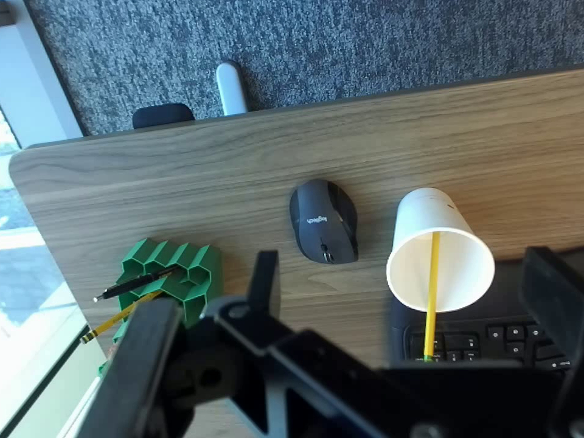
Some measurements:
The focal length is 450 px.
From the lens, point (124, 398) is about 0.088 m away.
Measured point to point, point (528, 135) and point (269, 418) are 0.409 m apart.
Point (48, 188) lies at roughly 0.540 m from the camera.
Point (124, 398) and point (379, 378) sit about 0.049 m from each other.
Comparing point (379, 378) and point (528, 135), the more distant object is point (528, 135).
